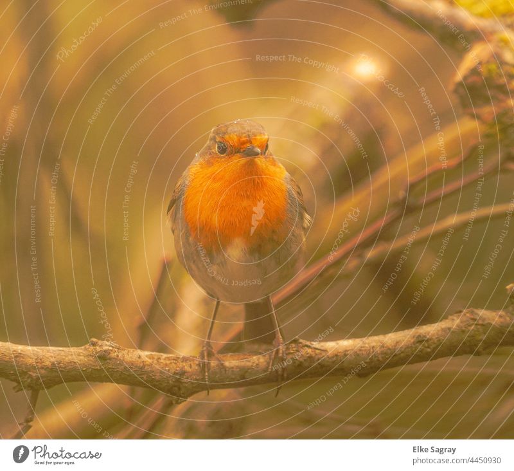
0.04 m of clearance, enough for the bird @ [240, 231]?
No.
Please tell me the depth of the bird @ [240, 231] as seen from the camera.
In camera coordinates, the bird @ [240, 231] has a depth of 12.4 in.
